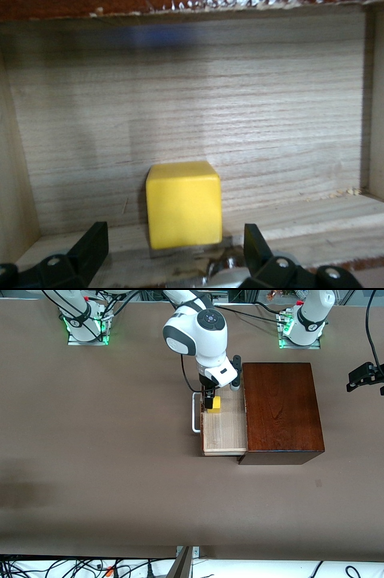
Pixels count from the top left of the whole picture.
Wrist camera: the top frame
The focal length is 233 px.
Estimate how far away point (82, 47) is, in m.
0.17
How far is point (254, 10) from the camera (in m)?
0.11
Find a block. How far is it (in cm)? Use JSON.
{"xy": [183, 203], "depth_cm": 14.9}
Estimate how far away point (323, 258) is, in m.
0.15
